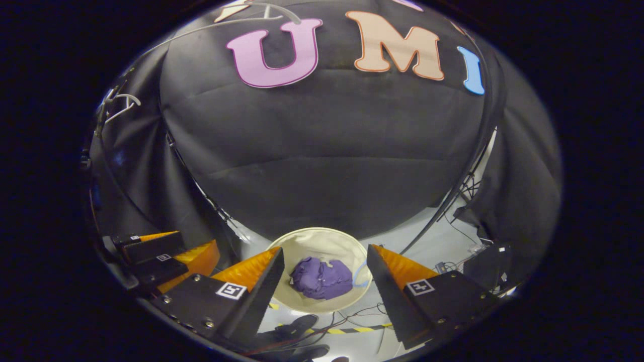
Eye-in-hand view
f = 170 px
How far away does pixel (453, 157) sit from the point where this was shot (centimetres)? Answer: 55 cm
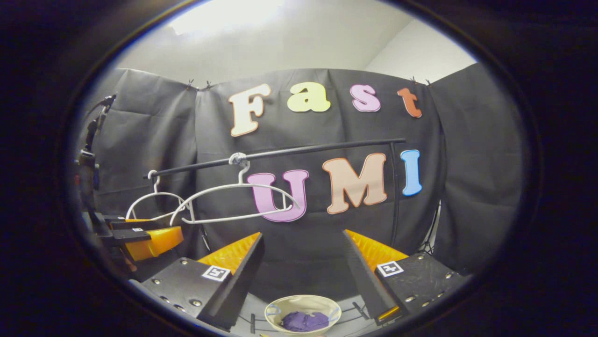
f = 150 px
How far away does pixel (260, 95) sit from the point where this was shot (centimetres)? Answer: 76 cm
